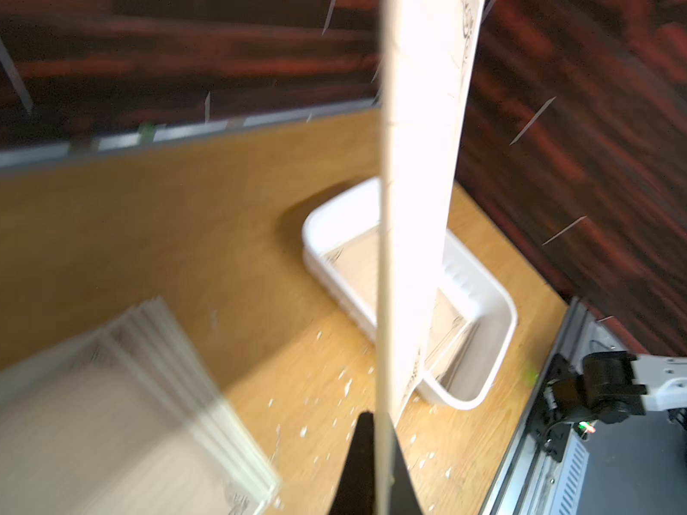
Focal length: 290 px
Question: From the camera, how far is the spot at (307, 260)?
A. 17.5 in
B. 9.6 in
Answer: A. 17.5 in

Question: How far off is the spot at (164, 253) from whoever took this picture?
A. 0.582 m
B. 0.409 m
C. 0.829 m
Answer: B. 0.409 m

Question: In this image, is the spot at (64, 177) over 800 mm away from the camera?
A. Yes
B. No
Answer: B. No

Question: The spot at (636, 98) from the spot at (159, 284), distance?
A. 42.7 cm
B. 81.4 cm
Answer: B. 81.4 cm

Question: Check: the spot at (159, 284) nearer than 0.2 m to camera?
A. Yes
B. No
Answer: B. No

